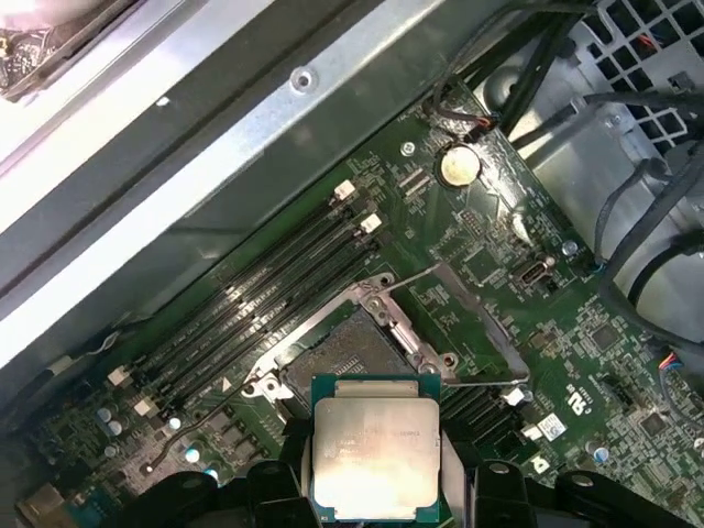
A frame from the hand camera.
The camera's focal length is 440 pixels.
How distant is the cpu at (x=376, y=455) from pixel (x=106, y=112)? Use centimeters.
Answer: 24.0 cm
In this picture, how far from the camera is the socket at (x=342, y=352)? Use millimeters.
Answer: 234 mm
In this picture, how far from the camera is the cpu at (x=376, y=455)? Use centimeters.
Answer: 14.2 cm
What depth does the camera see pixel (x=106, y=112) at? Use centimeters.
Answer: 25.0 cm
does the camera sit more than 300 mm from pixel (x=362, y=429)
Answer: no
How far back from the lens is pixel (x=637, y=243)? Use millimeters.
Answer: 182 mm
